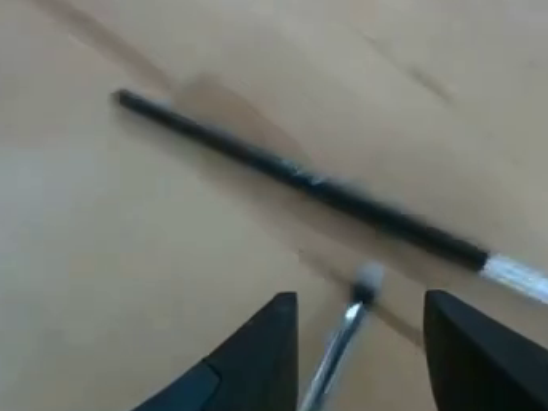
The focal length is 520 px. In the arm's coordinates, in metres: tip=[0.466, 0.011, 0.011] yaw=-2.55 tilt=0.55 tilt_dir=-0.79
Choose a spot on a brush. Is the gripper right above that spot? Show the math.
Brush: at (379, 215)
Where the gripper would land: (373, 317)
Gap right in the image: about 0.002 m
Gap up in the image: about 0.026 m
Image right, in the arm's axes = (cos(yaw), sin(yaw)) = (cos(-2.55), sin(-2.55)) = (-0.830, -0.558)
Image up, in the arm's axes = (-sin(yaw), cos(yaw)) = (0.558, -0.830)
Move = gap right * image right + gap up * image up = 0.002 * (-0.830, -0.558) + 0.026 * (0.558, -0.830) = (0.013, -0.023) m
New position = tip + move = (0.466, 0.011) + (0.013, -0.023) = (0.479, -0.012) m
Distance to move = sqrt(0.013^2 + (-0.023)^2) = 0.026 m
Lined up (within 0.02 m)? 0.026 >= 0.02, so no
